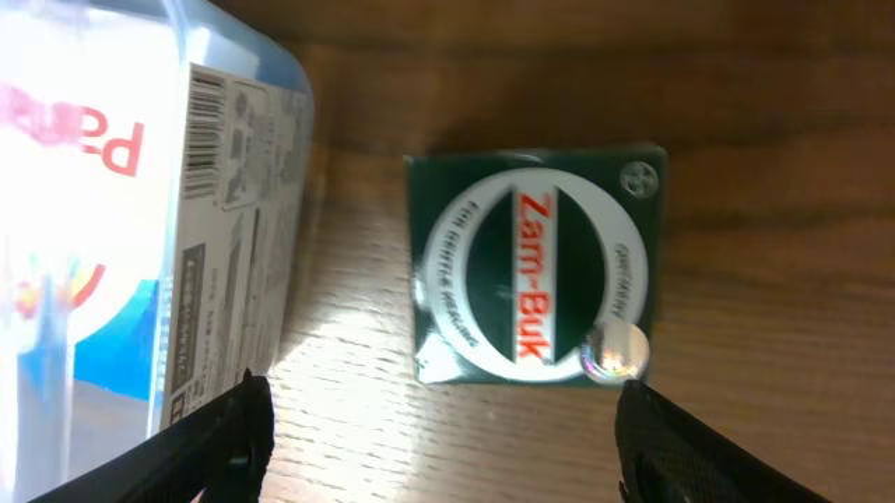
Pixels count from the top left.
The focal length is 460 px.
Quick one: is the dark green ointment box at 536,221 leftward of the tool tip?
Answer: no
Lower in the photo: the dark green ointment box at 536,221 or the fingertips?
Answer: the fingertips
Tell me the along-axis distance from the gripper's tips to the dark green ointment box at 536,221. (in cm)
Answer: 3.4 centimetres
